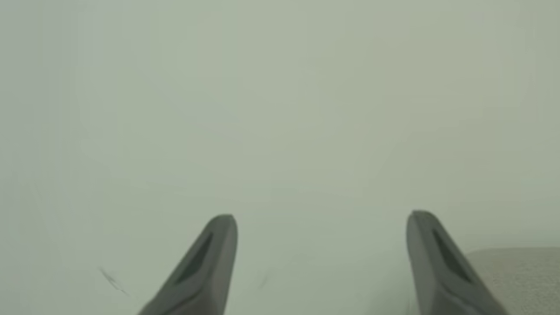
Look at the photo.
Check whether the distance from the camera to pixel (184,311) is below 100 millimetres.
Yes
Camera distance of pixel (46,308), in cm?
It's 72.3 centimetres away.
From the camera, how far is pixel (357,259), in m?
Around 0.584 metres.
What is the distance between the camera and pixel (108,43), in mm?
Roughly 538 millimetres from the viewpoint.
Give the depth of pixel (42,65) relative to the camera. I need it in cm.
Looks like 56.4 centimetres.
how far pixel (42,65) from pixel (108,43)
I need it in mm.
Approximately 99 millimetres.
